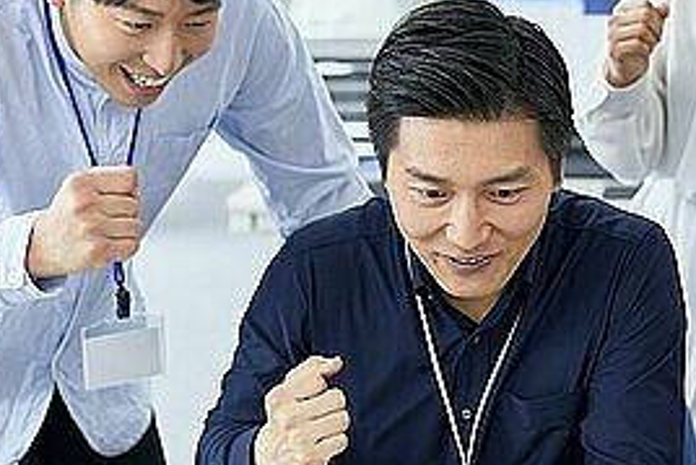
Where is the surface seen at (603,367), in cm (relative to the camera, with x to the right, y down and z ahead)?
(26, 14, 207)

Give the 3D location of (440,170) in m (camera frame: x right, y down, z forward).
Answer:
(0.09, -0.06, 1.95)

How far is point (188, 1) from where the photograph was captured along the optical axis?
2086 mm

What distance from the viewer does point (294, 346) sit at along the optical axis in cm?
212

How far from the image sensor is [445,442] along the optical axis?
6.89 feet

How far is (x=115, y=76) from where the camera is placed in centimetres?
223

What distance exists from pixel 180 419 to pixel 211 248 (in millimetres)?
1885

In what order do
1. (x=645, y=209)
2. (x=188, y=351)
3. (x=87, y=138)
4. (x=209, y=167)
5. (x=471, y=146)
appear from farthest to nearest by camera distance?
(x=209, y=167) > (x=188, y=351) > (x=645, y=209) > (x=87, y=138) > (x=471, y=146)

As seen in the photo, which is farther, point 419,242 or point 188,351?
point 188,351

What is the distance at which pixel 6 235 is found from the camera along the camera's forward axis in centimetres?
209

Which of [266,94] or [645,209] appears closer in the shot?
[266,94]

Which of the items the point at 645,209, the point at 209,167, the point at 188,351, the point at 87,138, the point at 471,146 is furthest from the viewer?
the point at 209,167

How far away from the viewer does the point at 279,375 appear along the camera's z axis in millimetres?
2110

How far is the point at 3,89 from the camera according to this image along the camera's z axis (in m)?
2.29

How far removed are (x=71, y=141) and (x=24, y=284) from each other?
31 centimetres

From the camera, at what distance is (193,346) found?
5.85m

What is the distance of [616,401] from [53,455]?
78 cm

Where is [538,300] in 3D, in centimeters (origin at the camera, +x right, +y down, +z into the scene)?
(19, 7, 209)

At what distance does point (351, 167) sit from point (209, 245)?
446 cm

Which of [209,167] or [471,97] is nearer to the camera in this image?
[471,97]

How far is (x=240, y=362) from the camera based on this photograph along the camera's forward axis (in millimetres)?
2132

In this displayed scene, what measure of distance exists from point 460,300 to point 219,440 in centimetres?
28

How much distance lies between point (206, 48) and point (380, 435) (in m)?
0.44
